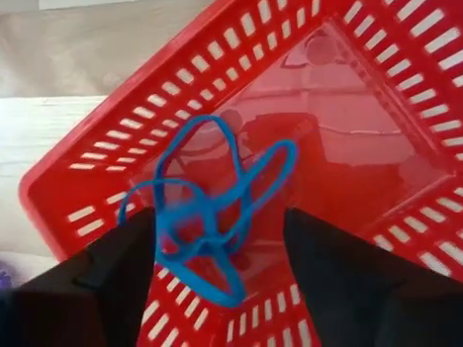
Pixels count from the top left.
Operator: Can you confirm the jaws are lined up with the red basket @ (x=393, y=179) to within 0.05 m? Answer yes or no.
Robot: no
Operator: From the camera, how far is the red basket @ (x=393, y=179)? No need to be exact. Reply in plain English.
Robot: Somewhere near 0.14 m.
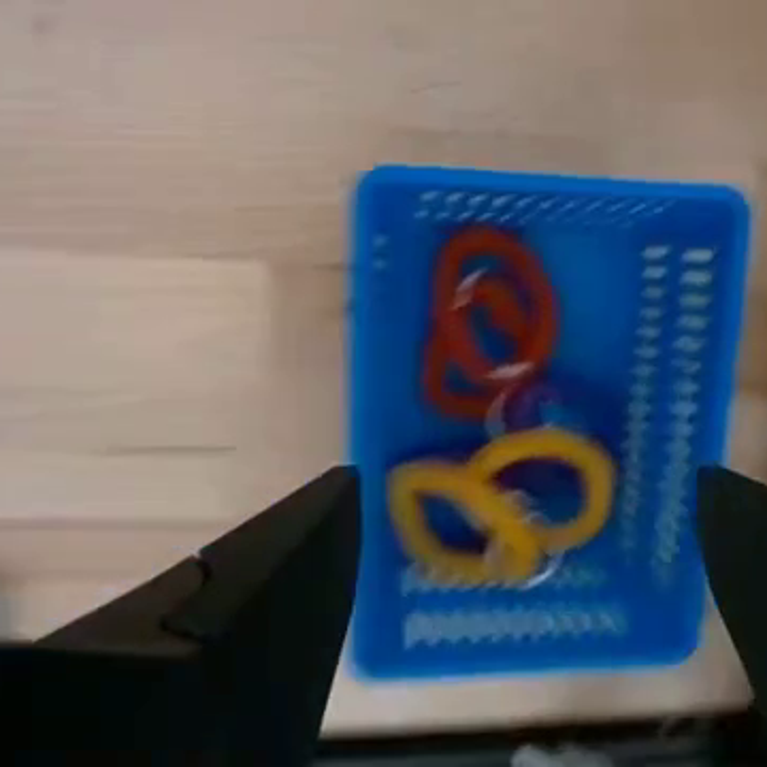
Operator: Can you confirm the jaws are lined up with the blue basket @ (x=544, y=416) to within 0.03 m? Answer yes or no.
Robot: no
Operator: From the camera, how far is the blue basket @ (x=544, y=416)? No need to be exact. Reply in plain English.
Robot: Somewhere near 0.25 m.
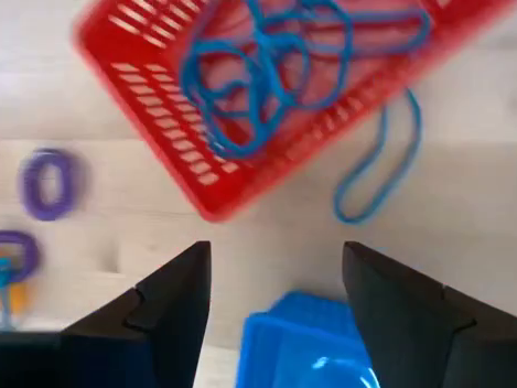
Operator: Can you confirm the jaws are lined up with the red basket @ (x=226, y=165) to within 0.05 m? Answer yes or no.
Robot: yes
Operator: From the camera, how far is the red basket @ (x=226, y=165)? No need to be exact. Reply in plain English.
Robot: Somewhere near 0.19 m.
